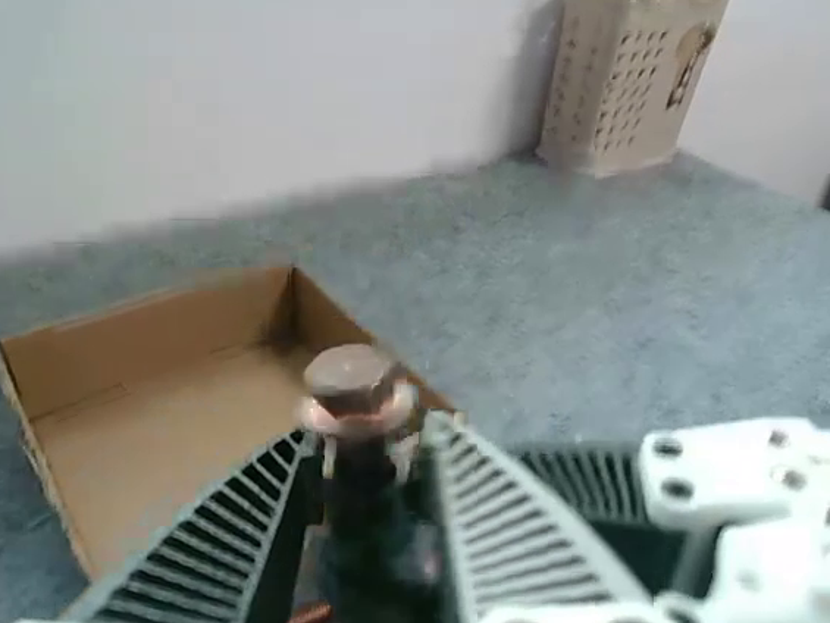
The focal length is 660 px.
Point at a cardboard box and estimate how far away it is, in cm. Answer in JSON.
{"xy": [143, 397], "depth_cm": 34.9}
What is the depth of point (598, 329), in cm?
43.3
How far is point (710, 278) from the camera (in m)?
0.495
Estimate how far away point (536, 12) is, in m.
0.578
